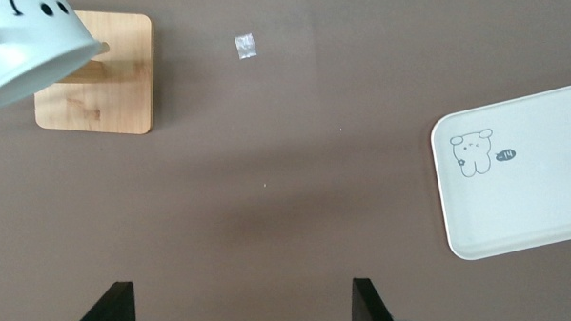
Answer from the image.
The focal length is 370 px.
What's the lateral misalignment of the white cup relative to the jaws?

14.0 centimeters to the left

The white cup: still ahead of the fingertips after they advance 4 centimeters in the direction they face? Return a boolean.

true

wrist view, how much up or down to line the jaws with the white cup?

12.4 centimeters up

